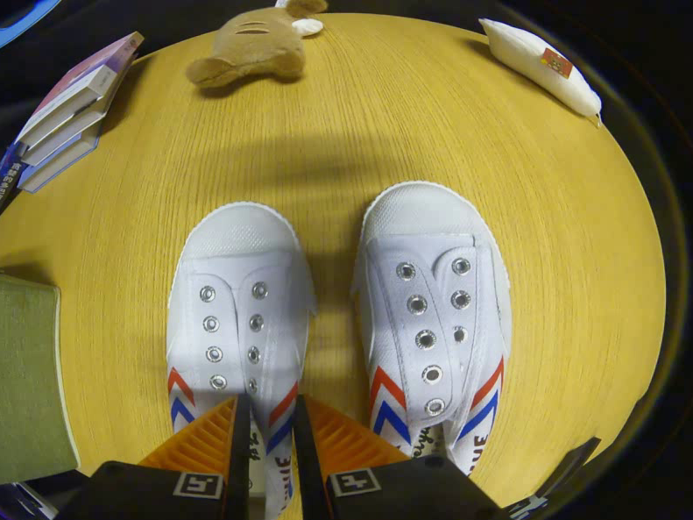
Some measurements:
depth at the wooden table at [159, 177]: 21 cm
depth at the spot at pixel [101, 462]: 14 cm
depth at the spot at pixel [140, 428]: 15 cm
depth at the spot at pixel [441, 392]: 12 cm
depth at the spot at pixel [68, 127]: 19 cm
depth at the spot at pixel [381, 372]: 12 cm
